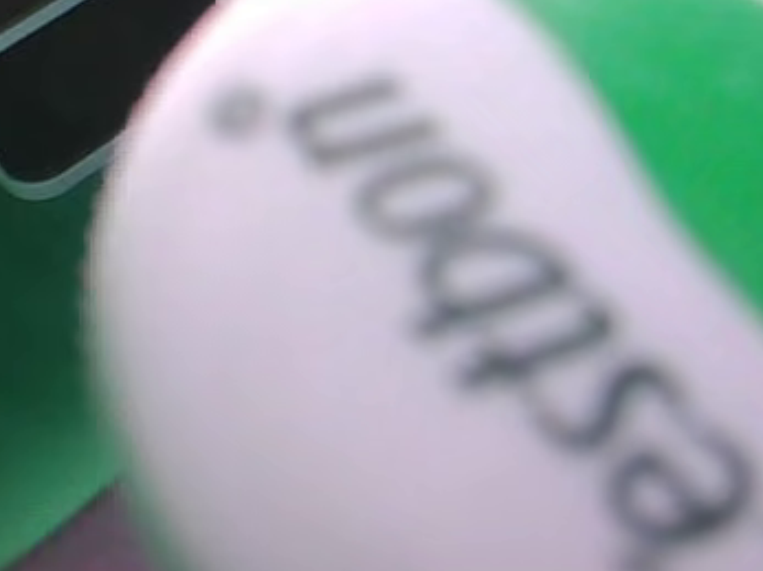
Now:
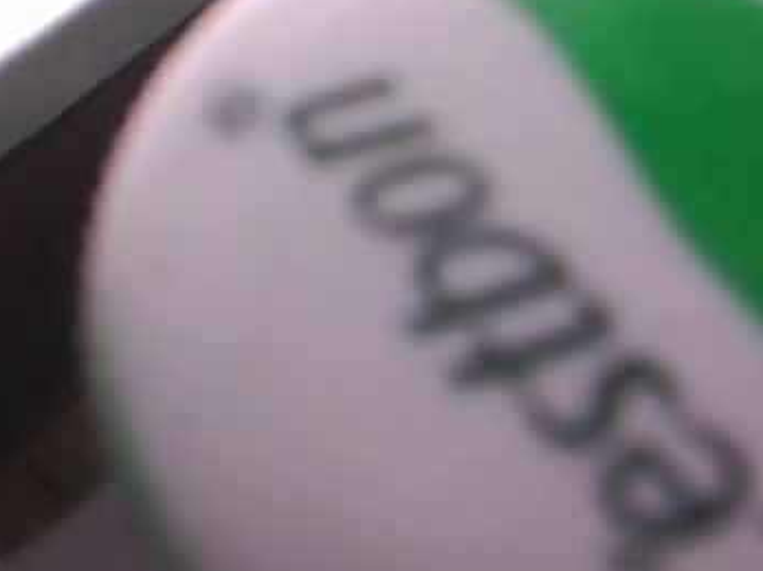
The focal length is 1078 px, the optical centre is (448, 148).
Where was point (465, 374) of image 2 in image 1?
moved
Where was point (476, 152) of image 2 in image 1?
moved
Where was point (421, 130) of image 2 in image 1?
moved
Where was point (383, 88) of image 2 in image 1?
moved
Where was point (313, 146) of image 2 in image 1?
moved
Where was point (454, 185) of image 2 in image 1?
moved
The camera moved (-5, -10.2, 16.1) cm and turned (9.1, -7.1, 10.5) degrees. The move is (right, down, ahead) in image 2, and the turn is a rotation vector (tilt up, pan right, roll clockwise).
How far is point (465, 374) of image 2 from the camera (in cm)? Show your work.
Match in image 1: it moved, so can't triangulate
Depth ~ 6.1 cm
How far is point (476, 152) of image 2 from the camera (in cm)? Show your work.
Match in image 1: it moved, so can't triangulate
Depth ~ 6.5 cm
